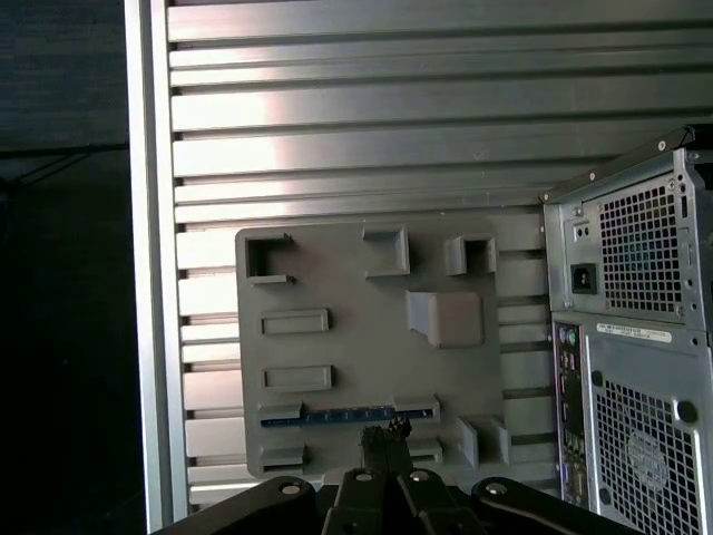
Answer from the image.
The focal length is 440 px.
Please tell me the depth of pixel [146, 482] as seen from the camera. I need it in centimetres.
37.1
I'm checking: the fixture plate seen at [357, 290] further than 19 cm from the camera? (yes/no)
yes
Is pixel [621, 266] further away from the camera than pixel [387, 265]? (yes/no)
no
I'd like the distance from the camera to pixel [566, 38]. I need it in centimetres.
38.9
